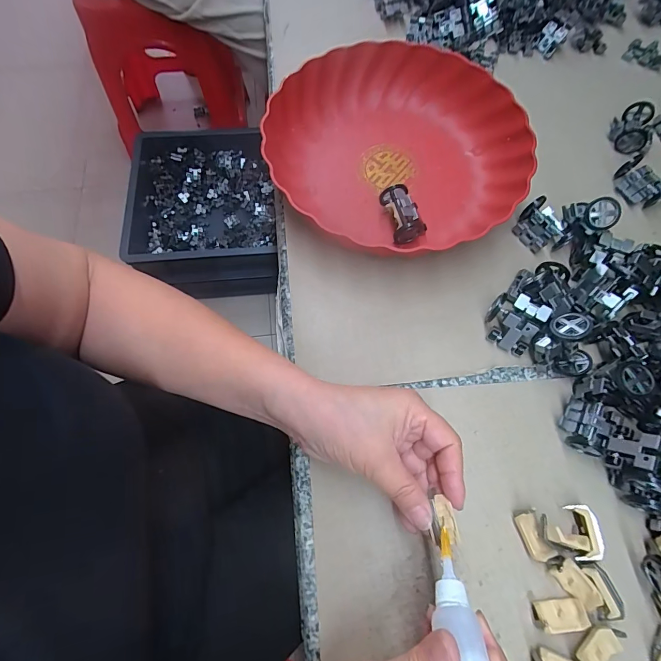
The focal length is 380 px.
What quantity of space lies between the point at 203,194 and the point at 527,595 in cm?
123.0

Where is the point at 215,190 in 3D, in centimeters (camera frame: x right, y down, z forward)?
(-36.0, -43.7, 118.9)

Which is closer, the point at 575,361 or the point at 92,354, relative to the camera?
the point at 92,354

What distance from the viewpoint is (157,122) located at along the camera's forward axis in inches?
65.17

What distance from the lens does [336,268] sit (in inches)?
13.52

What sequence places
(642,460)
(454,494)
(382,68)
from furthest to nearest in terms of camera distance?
(382,68)
(642,460)
(454,494)

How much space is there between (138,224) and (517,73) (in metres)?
1.041

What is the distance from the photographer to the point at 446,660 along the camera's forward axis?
17.3 centimetres

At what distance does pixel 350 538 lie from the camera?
0.274 m

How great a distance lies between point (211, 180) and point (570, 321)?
1.152 meters

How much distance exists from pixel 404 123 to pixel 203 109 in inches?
58.66

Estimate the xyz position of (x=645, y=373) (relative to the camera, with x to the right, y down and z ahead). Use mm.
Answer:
(232, 31, 280)

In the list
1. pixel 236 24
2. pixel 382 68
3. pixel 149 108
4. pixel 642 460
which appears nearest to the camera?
pixel 642 460

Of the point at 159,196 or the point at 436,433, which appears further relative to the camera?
the point at 159,196

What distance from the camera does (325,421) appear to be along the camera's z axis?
242 millimetres

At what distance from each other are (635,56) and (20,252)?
678 mm

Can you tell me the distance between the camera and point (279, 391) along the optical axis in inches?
10.12

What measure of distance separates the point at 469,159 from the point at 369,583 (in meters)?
0.404

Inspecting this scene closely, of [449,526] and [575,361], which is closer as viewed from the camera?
[449,526]

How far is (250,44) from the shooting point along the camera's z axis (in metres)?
0.996

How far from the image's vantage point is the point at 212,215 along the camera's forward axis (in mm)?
1177

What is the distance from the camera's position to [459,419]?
307 millimetres

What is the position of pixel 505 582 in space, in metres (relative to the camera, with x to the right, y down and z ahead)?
(0.123, 0.177, 0.267)
